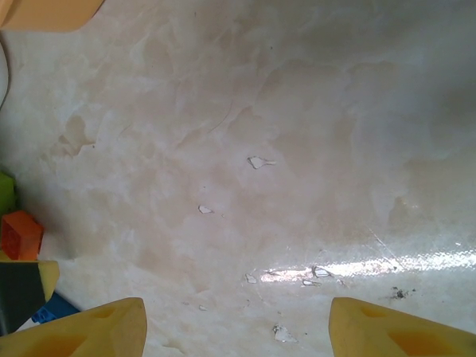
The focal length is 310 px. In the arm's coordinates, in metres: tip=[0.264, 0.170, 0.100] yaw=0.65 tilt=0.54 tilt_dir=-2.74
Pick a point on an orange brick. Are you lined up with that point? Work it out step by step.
Orange brick: at (22, 233)
Going straight down, the gripper lands at: (321, 213)
Offset right in the image ≈ -0.273 m
Offset up in the image ≈ -0.065 m
Image right, in the arm's axes = (cos(yaw), sin(yaw)) = (cos(0.65), sin(0.65)) = (0.796, 0.605)
Image up, in the arm's axes = (-sin(yaw), cos(yaw)) = (-0.605, 0.796)
Move = offset right · image right + offset up · image up = -0.273 · (0.796, 0.605) + (-0.065) · (-0.605, 0.796) = (-0.178, -0.217) m
Goal = tip + move = (0.264, 0.170) + (-0.178, -0.217) = (0.086, -0.047) m
Length of the move = √((-0.178)² + (-0.217)²) = 0.281 m
Lined up (within 0.02 m)? 0.281 ≥ 0.02, so no
